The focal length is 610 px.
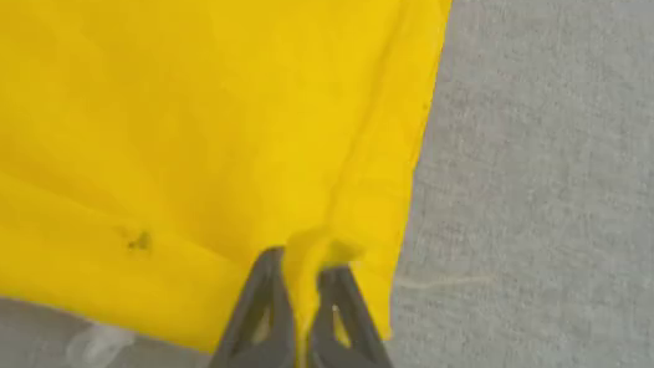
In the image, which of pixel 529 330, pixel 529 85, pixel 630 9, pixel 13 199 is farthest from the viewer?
pixel 630 9

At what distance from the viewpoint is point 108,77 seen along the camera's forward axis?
16.8cm

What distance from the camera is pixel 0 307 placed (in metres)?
0.144

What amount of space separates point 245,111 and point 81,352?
0.075 m

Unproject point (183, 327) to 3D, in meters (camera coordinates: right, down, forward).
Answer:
(-0.031, 0.031, 0.131)

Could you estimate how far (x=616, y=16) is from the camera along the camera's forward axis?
9.96 inches

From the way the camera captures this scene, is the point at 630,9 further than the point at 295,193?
Yes

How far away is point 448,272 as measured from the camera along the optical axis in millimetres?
174

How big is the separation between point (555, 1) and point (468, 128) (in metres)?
0.083

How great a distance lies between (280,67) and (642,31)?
0.518 feet

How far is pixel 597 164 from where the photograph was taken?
0.677 ft

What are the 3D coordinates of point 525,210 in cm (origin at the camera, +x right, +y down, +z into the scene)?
(6.0, 0.8, 19.1)

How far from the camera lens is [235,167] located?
6.20 inches

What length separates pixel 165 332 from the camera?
0.135 m

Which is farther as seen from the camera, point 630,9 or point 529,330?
point 630,9

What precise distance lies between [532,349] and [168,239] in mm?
101

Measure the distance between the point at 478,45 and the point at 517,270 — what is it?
0.086 meters

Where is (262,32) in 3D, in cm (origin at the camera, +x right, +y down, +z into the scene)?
(-1.9, -4.4, 18.1)

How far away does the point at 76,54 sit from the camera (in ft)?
0.557

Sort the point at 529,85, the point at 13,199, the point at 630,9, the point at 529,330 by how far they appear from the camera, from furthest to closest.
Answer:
the point at 630,9 > the point at 529,85 > the point at 529,330 > the point at 13,199

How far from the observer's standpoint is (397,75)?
7.20 inches

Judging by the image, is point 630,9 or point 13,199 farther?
point 630,9

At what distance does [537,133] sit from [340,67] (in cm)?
7.3
